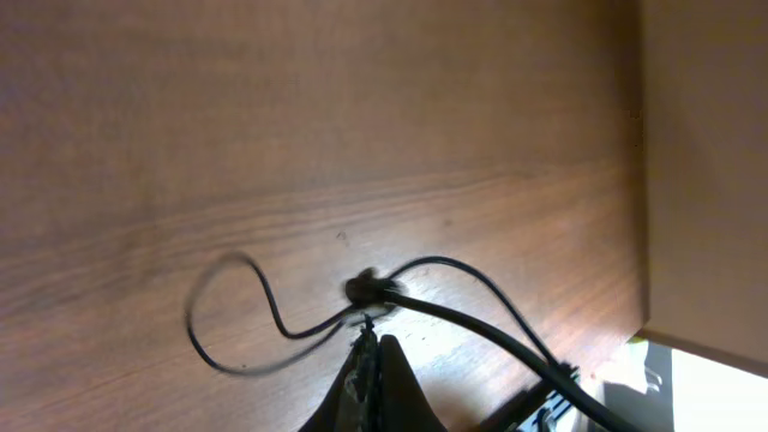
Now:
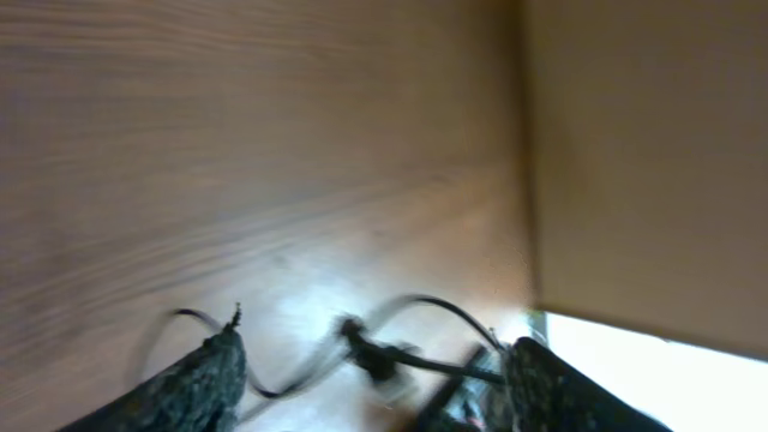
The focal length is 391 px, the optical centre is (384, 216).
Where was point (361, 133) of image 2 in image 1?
[435, 120]
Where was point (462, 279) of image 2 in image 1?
[545, 284]
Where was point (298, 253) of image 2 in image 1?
[361, 231]
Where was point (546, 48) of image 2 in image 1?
[667, 36]
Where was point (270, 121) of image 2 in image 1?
[341, 102]
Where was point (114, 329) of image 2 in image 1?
[190, 275]
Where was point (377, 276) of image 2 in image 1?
[444, 266]
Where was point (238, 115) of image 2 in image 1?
[310, 95]
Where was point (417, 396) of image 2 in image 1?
[483, 400]
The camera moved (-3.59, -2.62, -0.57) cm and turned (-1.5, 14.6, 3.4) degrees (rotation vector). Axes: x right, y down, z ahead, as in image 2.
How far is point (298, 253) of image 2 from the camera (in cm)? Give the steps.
Same point in image 1: (361, 231)
Lens distortion: small
With the camera's turn undone = (361, 231) rotated by (1.5, -14.6, -3.4) degrees = (258, 226)
Parallax in x = 258 - 298 = -40 px
Pixels from centre = 258 - 384 = -126 px
Depth = (focal length * move right - pixels from centre * move ahead) / parallax = (391 * (-3.59) - (-126) * (-0.57)) / (-40) = (-1403.69 - 71.82) / (-40) = -1475.51 / (-40) = 36.9 cm
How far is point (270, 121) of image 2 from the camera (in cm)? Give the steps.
Same point in image 1: (341, 102)
Lens distortion: small
With the camera's turn undone = (341, 102) rotated by (1.5, -14.6, -3.4) degrees = (226, 89)
Parallax in x = 226 - 270 = -44 px
Pixels from centre = 226 - 384 = -158 px
Depth = (focal length * move right - pixels from centre * move ahead) / parallax = (391 * (-3.59) - (-158) * (-0.57)) / (-44) = (-1403.69 - 90.06) / (-44) = -1493.75 / (-44) = 33.9 cm
